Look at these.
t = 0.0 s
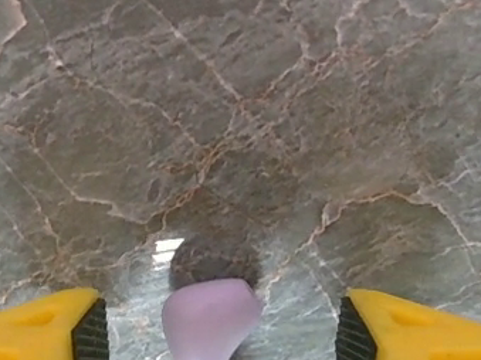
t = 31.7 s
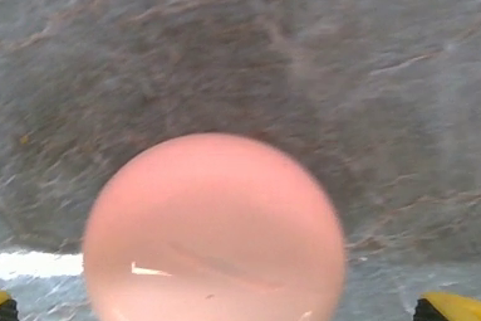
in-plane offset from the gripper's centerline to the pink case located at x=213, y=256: left: 0 millimetres, then up: 16 millimetres
